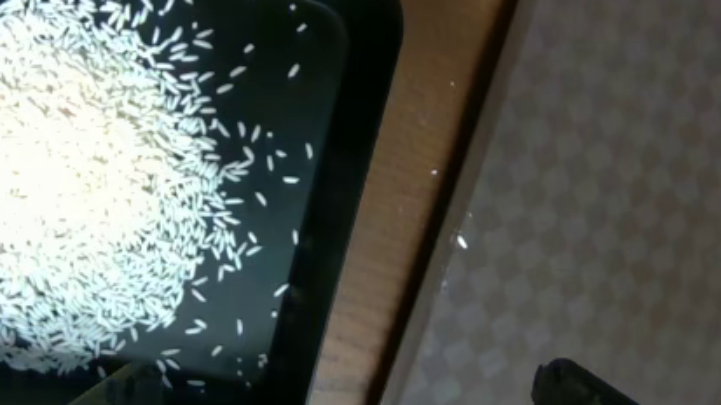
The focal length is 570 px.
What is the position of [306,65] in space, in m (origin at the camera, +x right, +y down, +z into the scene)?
(-0.022, -0.055, 0.226)

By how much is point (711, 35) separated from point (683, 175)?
6.8 cm

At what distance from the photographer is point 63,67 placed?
20.4 cm

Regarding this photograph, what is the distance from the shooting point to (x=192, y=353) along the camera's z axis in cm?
22.9

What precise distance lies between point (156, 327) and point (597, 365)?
207 millimetres

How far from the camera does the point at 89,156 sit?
0.689ft

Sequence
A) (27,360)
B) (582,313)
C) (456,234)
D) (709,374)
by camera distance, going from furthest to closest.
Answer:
(709,374) > (582,313) > (456,234) > (27,360)

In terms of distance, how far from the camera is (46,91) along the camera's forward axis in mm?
203

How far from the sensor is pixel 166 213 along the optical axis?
0.220 meters

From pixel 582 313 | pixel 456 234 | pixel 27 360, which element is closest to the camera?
pixel 27 360

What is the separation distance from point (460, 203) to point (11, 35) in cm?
18.8

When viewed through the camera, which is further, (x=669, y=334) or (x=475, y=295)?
(x=669, y=334)

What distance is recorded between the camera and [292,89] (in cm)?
22.6

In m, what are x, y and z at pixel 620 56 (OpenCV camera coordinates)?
(0.120, -0.067, 0.262)

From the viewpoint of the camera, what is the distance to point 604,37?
0.259 metres

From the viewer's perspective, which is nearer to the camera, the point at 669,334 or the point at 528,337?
the point at 528,337

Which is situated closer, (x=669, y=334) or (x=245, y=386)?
(x=245, y=386)

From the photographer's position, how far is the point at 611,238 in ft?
0.895

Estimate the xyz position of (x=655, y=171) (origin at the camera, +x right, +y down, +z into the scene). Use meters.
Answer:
(0.141, -0.015, 0.274)

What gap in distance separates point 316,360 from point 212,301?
0.167 ft

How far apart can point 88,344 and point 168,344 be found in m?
0.030

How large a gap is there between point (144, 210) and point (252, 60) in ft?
0.237

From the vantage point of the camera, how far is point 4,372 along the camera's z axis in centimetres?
21.1
